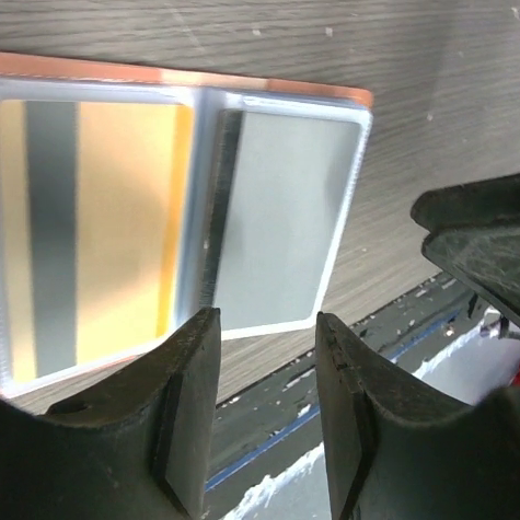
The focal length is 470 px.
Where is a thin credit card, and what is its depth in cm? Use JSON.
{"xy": [91, 156], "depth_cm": 12.9}
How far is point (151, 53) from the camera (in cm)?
13.3
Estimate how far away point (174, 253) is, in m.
0.16
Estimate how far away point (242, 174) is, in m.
0.16
